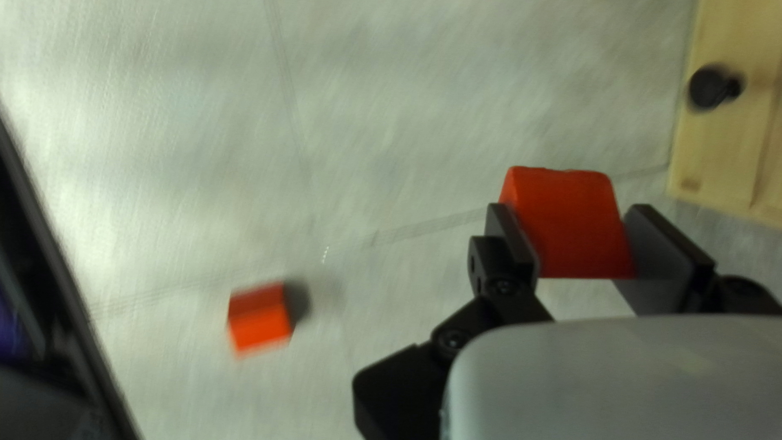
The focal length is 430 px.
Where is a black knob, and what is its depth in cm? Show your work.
Pixel: (714, 87)
Edges: (704, 66), (721, 104)
Size in the image = √((721 − 704)² + (104 − 66)²) = 42 px
Physical size ≈ 2.9 cm
Distance = focal length × physical size / size in the image = 430 × 2.9 / 42 = 29.7 cm
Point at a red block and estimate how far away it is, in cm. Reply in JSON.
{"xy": [566, 207], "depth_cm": 15.4}
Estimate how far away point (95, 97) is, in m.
0.273
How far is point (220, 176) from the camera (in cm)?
30.1
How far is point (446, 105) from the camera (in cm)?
31.8
